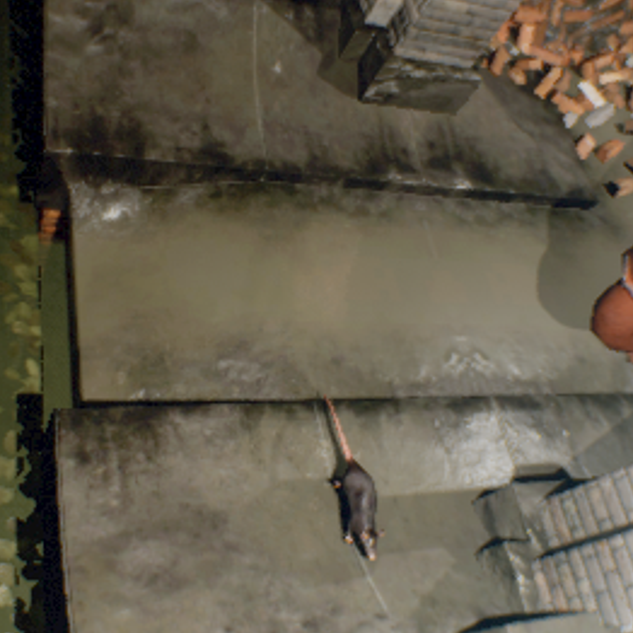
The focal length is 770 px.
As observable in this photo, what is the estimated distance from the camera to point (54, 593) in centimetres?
368

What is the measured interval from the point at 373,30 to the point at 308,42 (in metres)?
0.48

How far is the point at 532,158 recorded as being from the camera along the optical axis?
20.9 feet

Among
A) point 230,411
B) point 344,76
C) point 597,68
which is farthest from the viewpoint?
point 597,68

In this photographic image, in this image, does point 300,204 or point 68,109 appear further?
point 300,204

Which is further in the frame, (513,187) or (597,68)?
(597,68)

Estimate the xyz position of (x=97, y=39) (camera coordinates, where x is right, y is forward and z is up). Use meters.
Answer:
(-1.45, 4.91, 1.83)

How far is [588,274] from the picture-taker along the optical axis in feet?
20.3

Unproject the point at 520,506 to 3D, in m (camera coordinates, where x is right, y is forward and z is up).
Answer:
(1.05, 4.18, -0.98)

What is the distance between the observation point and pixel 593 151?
275 inches

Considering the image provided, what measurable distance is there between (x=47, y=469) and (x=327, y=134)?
300cm

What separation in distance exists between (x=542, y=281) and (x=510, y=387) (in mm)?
1037

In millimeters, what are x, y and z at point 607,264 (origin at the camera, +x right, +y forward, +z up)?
(2280, 6336, 432)

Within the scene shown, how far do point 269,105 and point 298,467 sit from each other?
102 inches

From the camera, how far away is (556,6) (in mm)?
7294

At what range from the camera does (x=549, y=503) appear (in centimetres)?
414

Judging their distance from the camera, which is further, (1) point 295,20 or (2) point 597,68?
(2) point 597,68

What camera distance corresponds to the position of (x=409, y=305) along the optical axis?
5.29 meters

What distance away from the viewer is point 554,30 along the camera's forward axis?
23.6 ft

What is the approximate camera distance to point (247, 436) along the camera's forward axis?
4.21 metres

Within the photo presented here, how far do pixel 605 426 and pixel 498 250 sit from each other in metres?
1.46

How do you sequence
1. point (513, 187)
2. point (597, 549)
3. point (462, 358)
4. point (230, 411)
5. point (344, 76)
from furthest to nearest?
point (513, 187) → point (344, 76) → point (462, 358) → point (230, 411) → point (597, 549)

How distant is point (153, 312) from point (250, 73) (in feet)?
6.27
